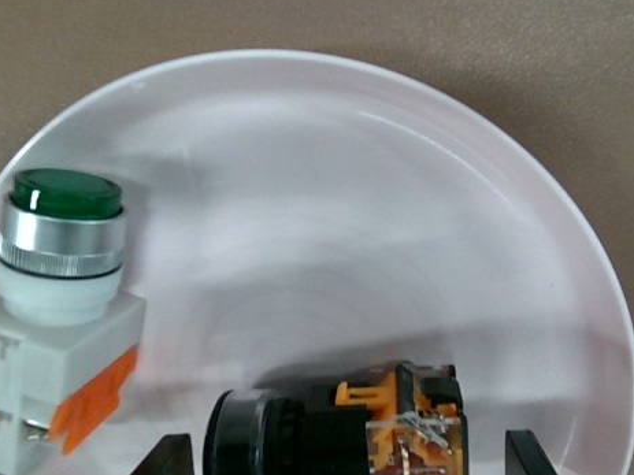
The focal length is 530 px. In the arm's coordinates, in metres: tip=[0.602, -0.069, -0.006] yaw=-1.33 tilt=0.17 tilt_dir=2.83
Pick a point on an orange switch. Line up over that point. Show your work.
Orange switch: at (341, 452)
Going straight down, the gripper lands at: (348, 441)
Gap right in the picture ≈ 0.003 m
Gap up in the picture ≈ 0.016 m (measured parallel to the ground, though from here the point appears below the landing spot)
Picture right, in the arm's axes = (cos(yaw), sin(yaw)) = (cos(-1.33), sin(-1.33)) = (0.238, -0.971)
Picture up, in the arm's axes = (-sin(yaw), cos(yaw)) = (0.971, 0.238)
Move = gap right × picture right + gap up × picture up = 0.003 × (0.238, -0.971) + 0.016 × (0.971, 0.238) = (0.016, 0.001) m
New position = tip + move = (0.602, -0.069) + (0.016, 0.001) = (0.618, -0.068) m
Length of the move = √(0.016² + 0.001²) = 0.016 m
Lined up already (within 0.02 m)? 0.016 < 0.02, so yes
